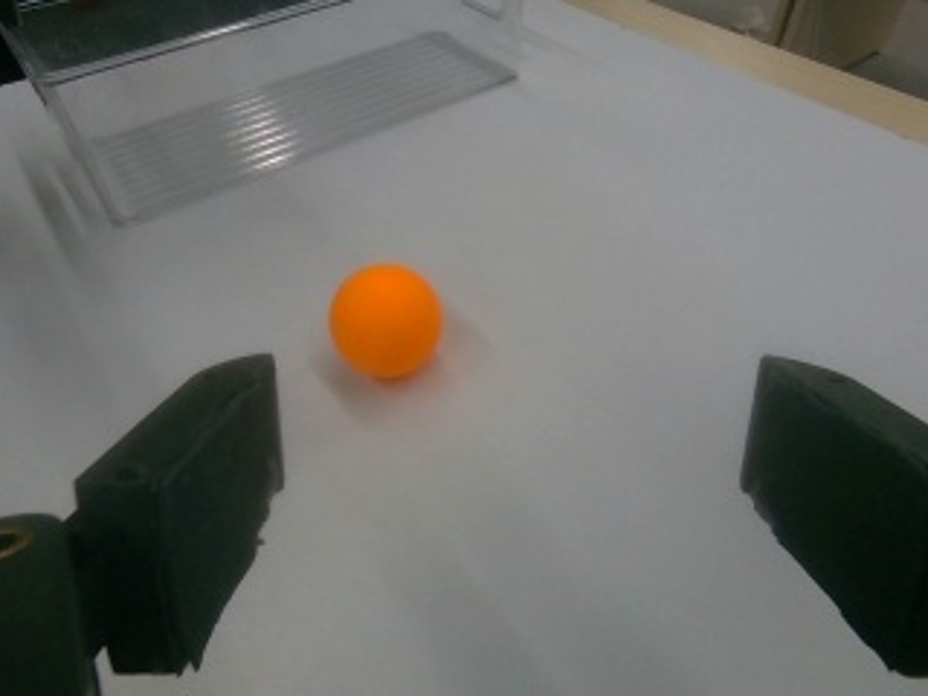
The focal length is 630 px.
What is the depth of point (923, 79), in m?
1.77
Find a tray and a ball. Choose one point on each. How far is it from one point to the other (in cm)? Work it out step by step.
Tray: pixel (265, 88), depth ≈ 31.3 cm
Ball: pixel (384, 317), depth ≈ 21.1 cm
Offset across the image ≈ 13.9 cm
Depth offset = 31.3 - 21.1 = 10.2 cm
Straight-line distance = √(offset across the image² + depth offset²) = √(13.9² + 10.2²) = 17.2 cm
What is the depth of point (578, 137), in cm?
34.7
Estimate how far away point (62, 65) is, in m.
0.32
